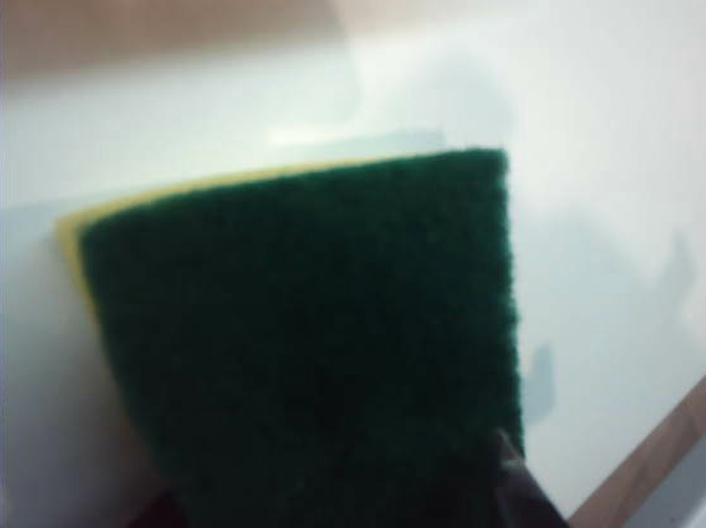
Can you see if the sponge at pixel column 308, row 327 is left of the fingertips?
Yes.
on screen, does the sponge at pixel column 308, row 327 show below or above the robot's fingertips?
Above.
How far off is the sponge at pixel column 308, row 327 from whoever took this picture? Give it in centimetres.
11.3
